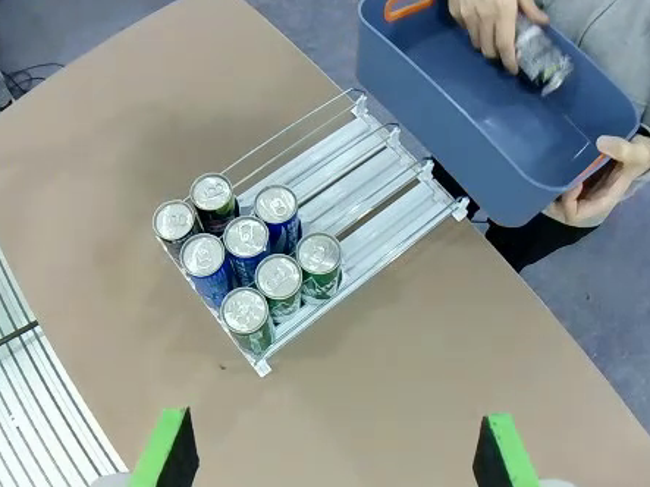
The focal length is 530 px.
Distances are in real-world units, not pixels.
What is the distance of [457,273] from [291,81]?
0.413 metres

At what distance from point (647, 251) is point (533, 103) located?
59.99 inches

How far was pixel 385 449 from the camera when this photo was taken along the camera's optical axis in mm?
640

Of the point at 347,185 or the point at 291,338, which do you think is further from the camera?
the point at 347,185

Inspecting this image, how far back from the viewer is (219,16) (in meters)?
0.907

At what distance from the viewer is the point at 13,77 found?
1.930 meters

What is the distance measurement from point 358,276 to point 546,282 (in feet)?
3.953

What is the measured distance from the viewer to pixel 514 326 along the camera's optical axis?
0.706 metres

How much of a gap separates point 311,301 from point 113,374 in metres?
0.291

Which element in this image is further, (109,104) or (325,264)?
(109,104)

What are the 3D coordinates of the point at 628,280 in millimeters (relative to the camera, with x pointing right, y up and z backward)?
(1106, -122, -1703)

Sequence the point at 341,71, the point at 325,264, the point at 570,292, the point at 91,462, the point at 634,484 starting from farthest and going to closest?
the point at 341,71 → the point at 570,292 → the point at 91,462 → the point at 634,484 → the point at 325,264

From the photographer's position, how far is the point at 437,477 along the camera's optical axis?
2.058ft

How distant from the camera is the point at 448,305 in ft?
2.343

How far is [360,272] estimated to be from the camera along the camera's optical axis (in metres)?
0.722

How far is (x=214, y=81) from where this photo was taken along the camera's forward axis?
2.783 feet

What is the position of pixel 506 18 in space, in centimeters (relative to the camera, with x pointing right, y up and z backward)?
(19.0, 23.9, -50.0)

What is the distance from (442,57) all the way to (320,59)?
1446 mm

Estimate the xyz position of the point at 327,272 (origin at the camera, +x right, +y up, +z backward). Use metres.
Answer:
(0.003, -0.031, -0.582)

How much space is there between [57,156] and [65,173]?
4.1cm

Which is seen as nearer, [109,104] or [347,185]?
[347,185]

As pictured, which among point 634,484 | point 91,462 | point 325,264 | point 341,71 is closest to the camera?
point 325,264

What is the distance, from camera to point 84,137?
804 mm
